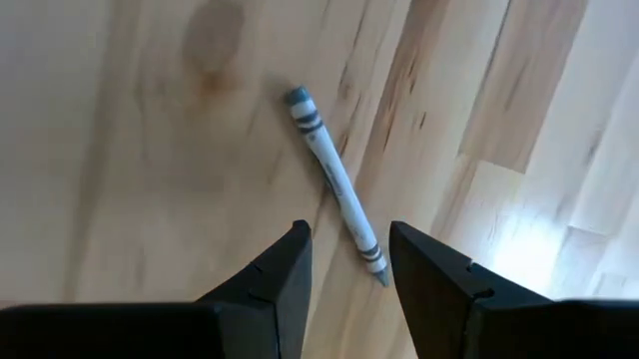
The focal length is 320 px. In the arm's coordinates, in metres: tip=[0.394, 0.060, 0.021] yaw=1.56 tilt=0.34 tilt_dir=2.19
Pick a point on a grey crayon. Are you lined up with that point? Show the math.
Grey crayon: at (338, 188)
Going straight down, the gripper lands at: (333, 214)
Error right in the picture ≈ 0.001 m
Error up in the picture ≈ 0.011 m
Picture right, in the arm's axes = (cos(yaw), sin(yaw)) = (cos(1.56), sin(1.56)) = (0.011, 1.000)
Picture up, in the arm's axes = (-sin(yaw), cos(yaw)) = (-1.000, 0.011)
Move = error right · picture right + error up · picture up = 0.001 · (0.011, 1.000) + 0.011 · (-1.000, 0.011) = (-0.011, 0.001) m
New position = tip + move = (0.394, 0.060) + (-0.011, 0.001) = (0.383, 0.061) m
Length of the move = √((-0.011)² + 0.001²) = 0.011 m
Lined up (within 0.02 m)? 0.011 < 0.02, so yes
